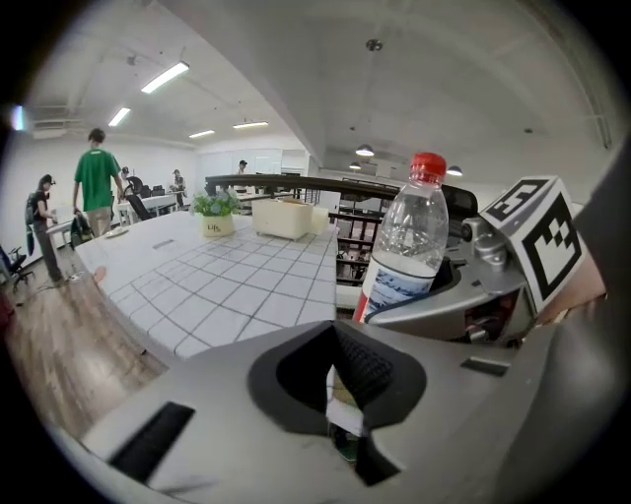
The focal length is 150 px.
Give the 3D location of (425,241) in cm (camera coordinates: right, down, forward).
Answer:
(7.5, -0.4, 10.0)

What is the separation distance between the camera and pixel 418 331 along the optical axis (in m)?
0.09

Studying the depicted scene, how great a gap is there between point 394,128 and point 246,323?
4.93 m

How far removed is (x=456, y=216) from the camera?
0.75m

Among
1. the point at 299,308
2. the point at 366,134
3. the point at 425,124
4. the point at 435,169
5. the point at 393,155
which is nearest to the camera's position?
the point at 435,169

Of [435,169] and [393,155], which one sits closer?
[435,169]

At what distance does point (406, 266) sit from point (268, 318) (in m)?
0.18

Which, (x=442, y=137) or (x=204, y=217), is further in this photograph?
(x=442, y=137)

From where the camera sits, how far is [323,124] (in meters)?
3.28

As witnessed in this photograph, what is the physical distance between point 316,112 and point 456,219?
3438 millimetres

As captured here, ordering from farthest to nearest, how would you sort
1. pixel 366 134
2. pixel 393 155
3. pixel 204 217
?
pixel 393 155
pixel 366 134
pixel 204 217

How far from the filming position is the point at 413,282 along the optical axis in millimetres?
101

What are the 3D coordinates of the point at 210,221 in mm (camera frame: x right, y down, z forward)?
(-397, -88, 433)

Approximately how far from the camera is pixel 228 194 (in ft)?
1.40

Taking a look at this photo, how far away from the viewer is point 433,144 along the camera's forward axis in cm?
330.7

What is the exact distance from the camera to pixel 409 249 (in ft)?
0.34

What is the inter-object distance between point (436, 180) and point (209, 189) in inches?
53.86

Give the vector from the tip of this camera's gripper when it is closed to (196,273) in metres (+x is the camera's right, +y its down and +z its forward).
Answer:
(-0.282, 0.002, 0.145)

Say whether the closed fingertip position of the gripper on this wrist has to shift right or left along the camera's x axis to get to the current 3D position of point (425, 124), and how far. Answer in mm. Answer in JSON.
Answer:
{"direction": "right", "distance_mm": 2521}

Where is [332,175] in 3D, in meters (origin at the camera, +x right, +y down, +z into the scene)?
(0.299, -3.038, 5.902)

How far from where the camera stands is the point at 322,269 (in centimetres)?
34.3

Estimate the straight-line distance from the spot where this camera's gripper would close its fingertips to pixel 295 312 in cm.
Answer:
12.1

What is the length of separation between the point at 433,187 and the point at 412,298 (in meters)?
0.09

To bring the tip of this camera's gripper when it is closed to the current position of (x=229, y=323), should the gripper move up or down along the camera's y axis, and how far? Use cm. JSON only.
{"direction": "down", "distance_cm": 4.9}

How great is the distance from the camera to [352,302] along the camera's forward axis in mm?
1122

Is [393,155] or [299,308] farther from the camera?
[393,155]

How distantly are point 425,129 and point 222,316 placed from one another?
5038mm
